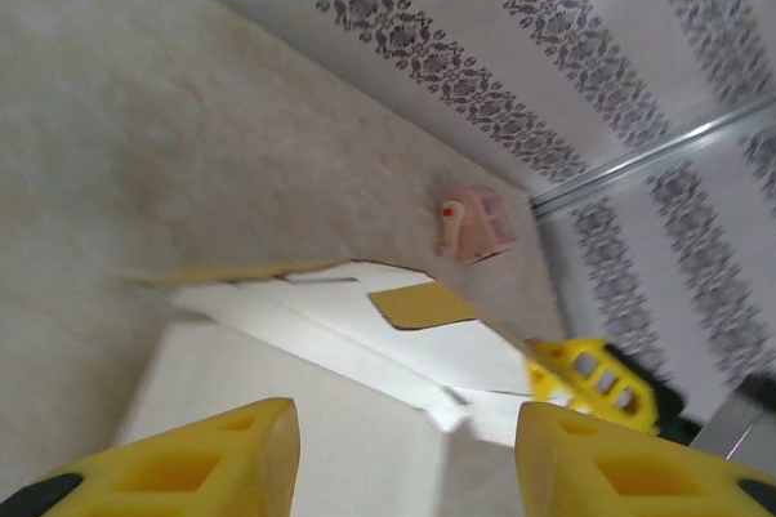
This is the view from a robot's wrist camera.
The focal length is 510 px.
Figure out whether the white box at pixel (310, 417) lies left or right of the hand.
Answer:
The white box at pixel (310, 417)? left.
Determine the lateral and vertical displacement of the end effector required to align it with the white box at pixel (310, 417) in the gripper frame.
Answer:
It's 69mm to the left and 197mm down.
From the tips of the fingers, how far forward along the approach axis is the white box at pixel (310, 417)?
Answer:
Approx. 197mm.
